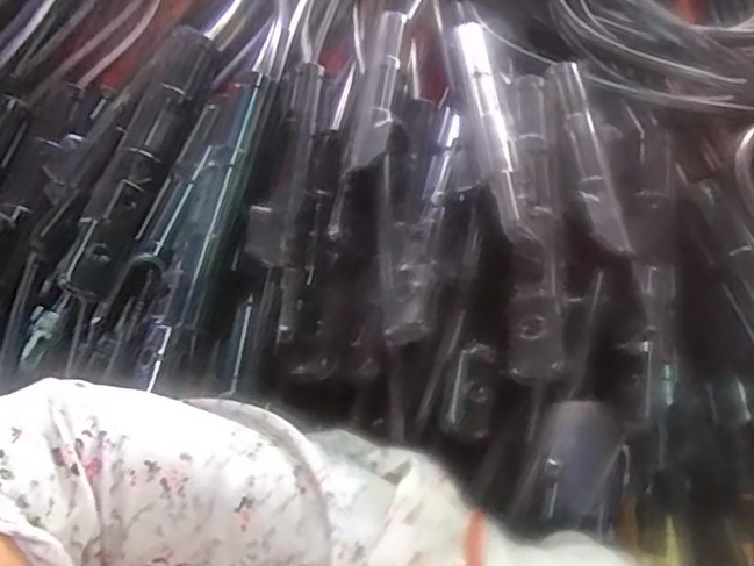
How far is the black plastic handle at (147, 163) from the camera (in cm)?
40.7
